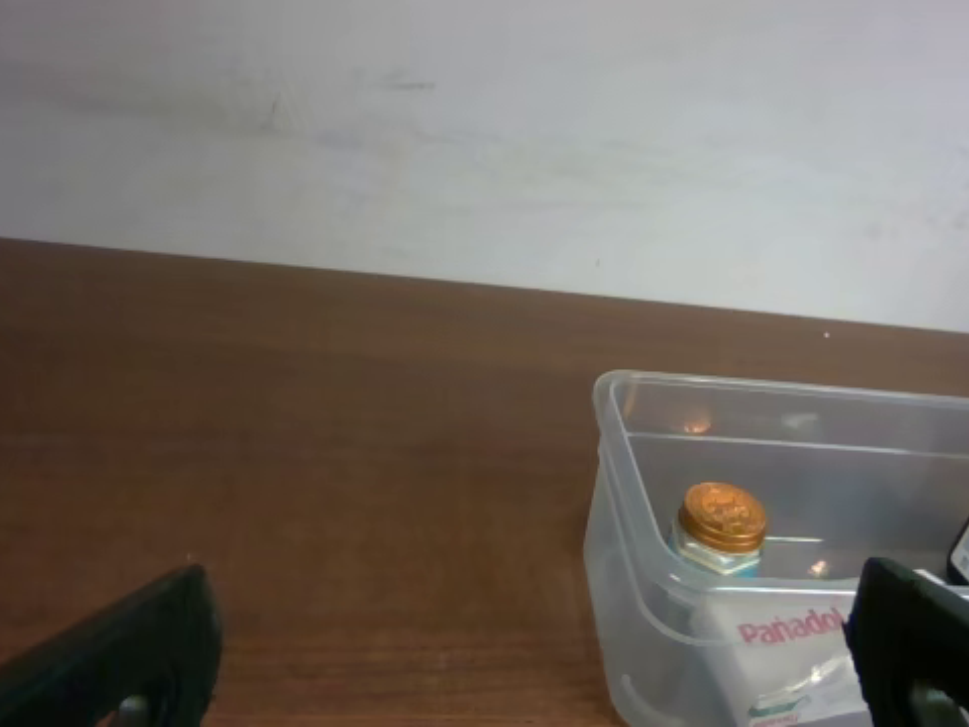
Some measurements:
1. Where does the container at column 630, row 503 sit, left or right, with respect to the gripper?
Right.
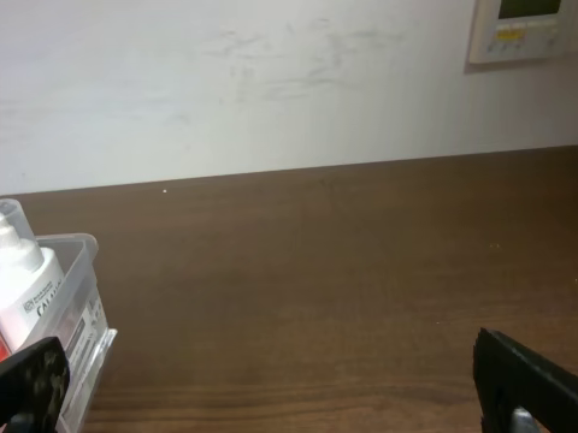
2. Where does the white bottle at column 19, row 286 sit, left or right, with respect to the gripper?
Left.
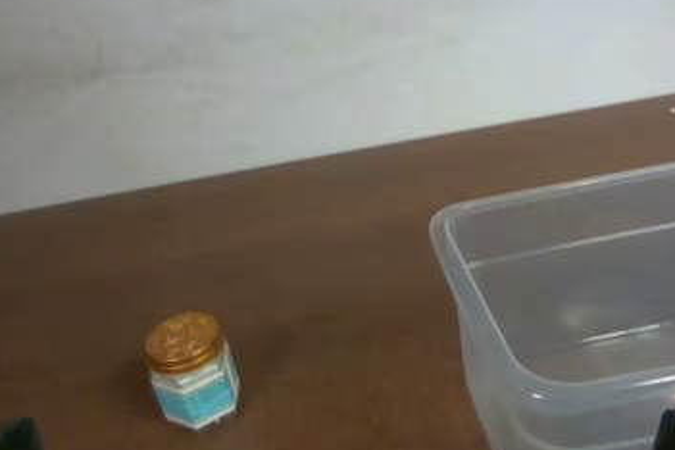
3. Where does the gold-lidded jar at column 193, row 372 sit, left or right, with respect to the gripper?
Left.
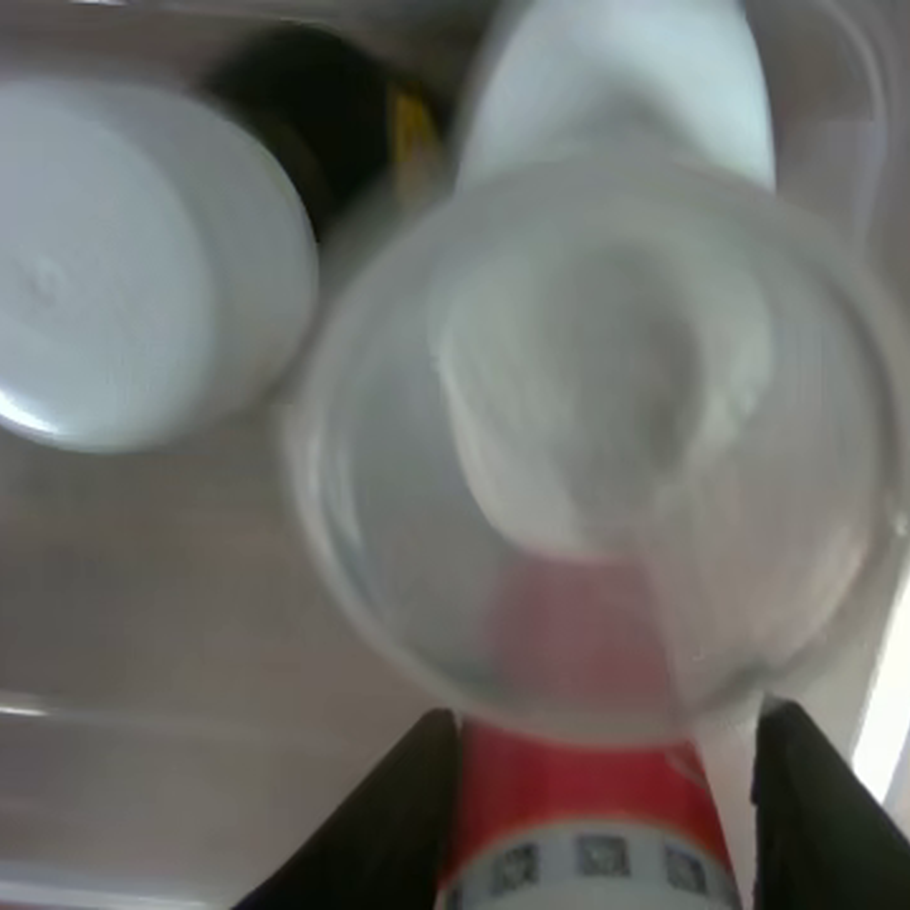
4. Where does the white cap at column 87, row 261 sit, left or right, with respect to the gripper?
Left.
